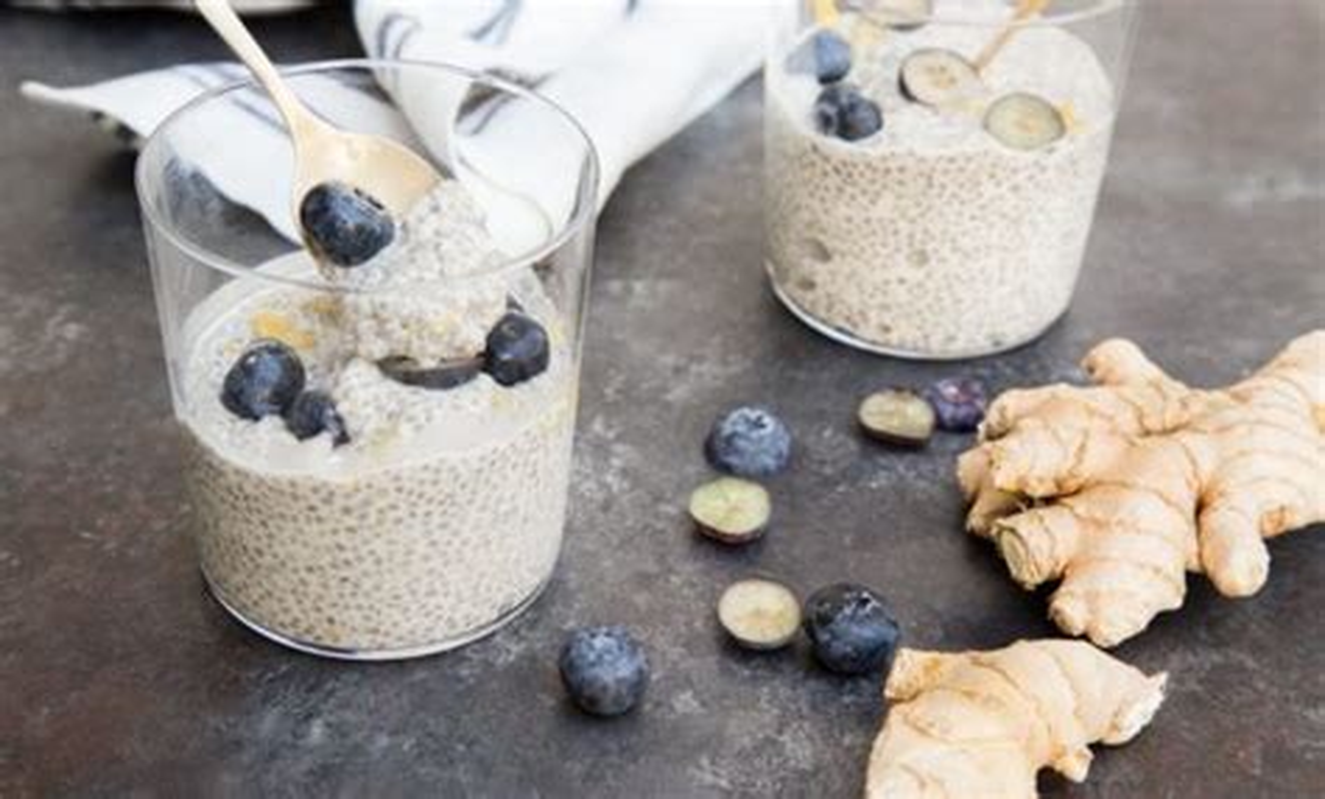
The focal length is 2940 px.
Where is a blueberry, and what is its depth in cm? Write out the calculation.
Position in the image: (851, 629)
Endpoints: (812, 596), (890, 663)
Span in the image = sqrt((890 - 812)^2 + (663 - 596)^2) = 103 px
True span: about 1.8 cm
Depth = focal length * true span / span in the image = 2940 * 1.8 / 103 = 51.4 cm
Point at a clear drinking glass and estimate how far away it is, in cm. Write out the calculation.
Position in the image: (361, 347)
Endpoints: (373, 62), (378, 655)
Span in the image = sqrt((378 - 373)^2 + (655 - 62)^2) = 593 px
True span: about 10.0 cm
Depth = focal length * true span / span in the image = 2940 * 10.0 / 593 = 49.6 cm
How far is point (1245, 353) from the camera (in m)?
0.600
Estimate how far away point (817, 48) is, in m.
0.583
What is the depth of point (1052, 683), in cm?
48.7
